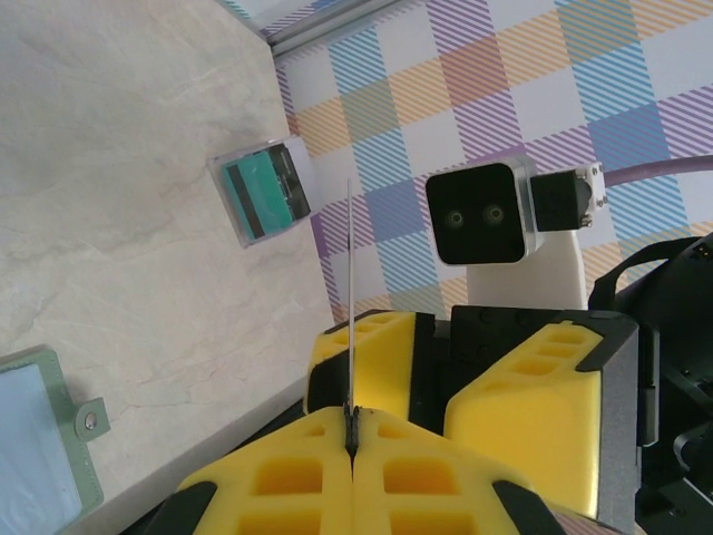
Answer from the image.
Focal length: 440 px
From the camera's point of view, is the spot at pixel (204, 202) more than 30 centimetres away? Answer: Yes
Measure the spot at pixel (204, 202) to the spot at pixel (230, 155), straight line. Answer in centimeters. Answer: 7.3 centimetres
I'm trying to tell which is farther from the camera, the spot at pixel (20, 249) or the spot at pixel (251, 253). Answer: The spot at pixel (251, 253)
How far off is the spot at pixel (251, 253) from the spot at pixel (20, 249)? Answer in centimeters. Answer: 26.1 centimetres
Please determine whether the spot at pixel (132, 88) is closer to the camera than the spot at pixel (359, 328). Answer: No
